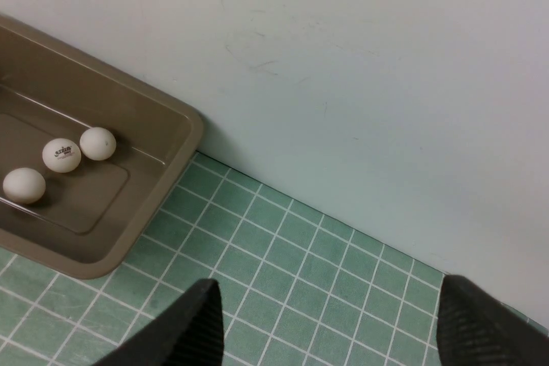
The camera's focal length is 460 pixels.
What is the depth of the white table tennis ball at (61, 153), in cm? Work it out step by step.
Real size: about 3.9 cm
Opposite edges: (61, 138), (61, 172)
Size in pixels = 172 - 138 = 34 px
Distance = focal length * real size / size in pixels = 460 * 3.9 / 34 = 52.8 cm
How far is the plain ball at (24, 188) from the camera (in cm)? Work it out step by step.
Real size: about 3.9 cm
Opposite edges: (24, 168), (24, 203)
Size in pixels = 203 - 168 = 35 px
Distance = focal length * real size / size in pixels = 460 * 3.9 / 35 = 51.3 cm
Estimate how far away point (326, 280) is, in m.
0.596
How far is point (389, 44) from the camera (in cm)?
39.4
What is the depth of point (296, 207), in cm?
63.4
